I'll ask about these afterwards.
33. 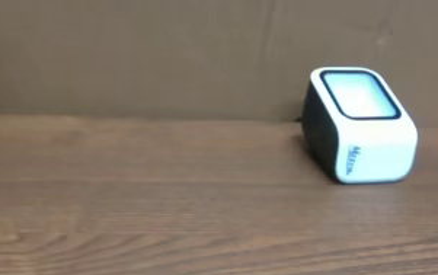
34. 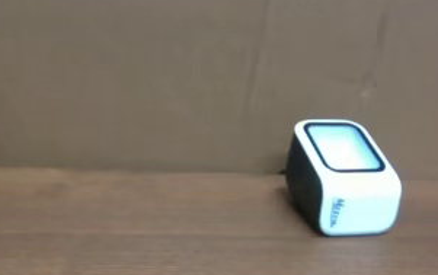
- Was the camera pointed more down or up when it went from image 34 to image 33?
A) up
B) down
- B) down
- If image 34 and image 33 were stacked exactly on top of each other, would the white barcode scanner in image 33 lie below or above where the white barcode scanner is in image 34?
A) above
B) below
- A) above
